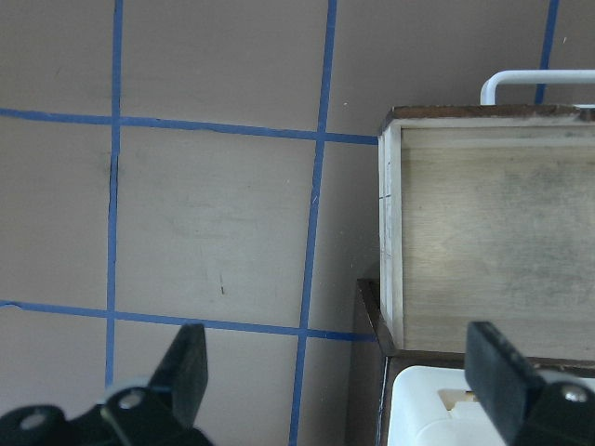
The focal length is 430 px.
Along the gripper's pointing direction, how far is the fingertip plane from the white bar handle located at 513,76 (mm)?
about 223 millimeters
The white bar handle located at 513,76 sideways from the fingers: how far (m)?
right 0.15 meters
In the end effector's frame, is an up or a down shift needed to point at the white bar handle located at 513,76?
up
